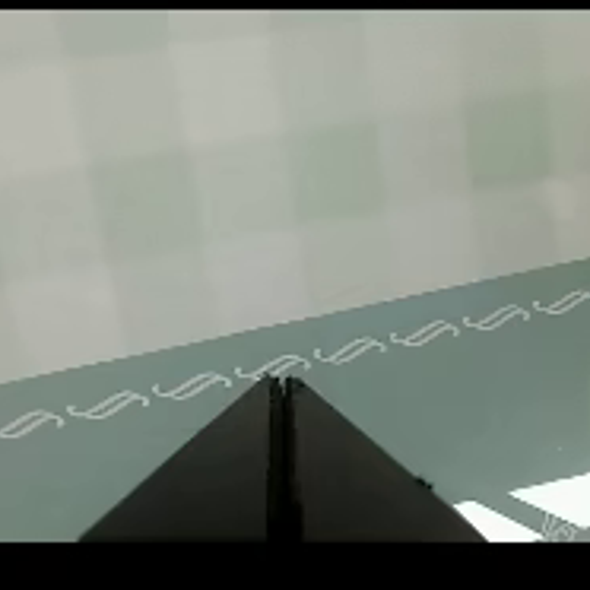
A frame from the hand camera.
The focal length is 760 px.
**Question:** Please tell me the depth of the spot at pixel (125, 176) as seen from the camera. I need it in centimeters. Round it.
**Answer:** about 30 centimeters

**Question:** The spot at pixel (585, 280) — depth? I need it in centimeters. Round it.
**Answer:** about 35 centimeters

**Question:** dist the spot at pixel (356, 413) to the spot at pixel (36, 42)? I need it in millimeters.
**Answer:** about 198 millimeters

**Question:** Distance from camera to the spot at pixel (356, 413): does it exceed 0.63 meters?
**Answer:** no

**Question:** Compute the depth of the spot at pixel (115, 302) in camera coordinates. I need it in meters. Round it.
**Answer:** about 0.31 meters

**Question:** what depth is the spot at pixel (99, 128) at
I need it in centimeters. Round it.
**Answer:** about 29 centimeters

